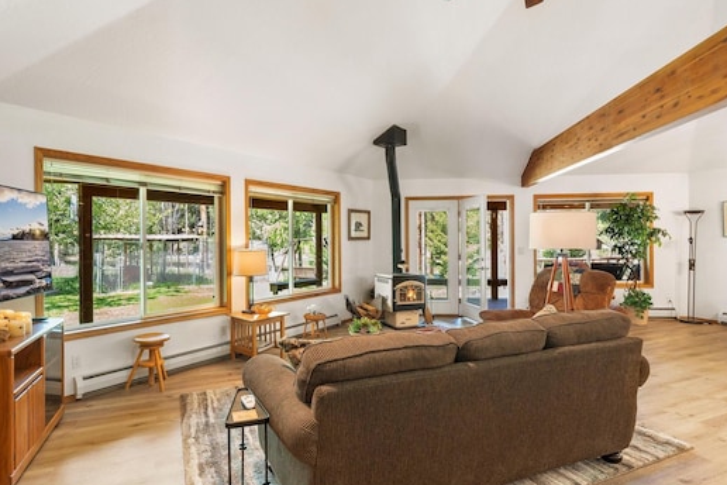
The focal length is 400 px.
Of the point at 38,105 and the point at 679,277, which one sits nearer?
the point at 38,105

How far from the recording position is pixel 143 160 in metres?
3.91

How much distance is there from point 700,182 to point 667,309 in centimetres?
215

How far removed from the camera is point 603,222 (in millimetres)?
7051

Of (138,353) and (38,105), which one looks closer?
(38,105)

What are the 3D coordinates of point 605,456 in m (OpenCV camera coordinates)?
(1.45, 1.29, 2.51)

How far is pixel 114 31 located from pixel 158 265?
226 cm

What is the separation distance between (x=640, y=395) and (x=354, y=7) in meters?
4.15

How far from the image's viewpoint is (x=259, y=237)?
17.8 feet

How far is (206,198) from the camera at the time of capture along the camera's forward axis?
15.2 ft

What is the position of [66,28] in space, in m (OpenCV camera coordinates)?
(-2.03, -1.46, 2.69)

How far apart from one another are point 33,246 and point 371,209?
16.0 ft

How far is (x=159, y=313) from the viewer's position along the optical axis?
4153mm

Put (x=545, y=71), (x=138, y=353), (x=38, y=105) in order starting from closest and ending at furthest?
1. (x=38, y=105)
2. (x=138, y=353)
3. (x=545, y=71)

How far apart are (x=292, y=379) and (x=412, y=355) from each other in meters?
0.61

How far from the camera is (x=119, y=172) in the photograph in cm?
381

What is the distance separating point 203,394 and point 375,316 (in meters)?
3.09

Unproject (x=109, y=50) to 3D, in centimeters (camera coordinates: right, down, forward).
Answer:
(-192, -145, 297)

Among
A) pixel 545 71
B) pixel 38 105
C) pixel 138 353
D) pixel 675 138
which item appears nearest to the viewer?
pixel 38 105

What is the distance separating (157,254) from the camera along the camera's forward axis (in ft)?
13.8

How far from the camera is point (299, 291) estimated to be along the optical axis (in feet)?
19.4

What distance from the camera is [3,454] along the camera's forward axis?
6.96 feet

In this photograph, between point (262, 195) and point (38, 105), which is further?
point (262, 195)
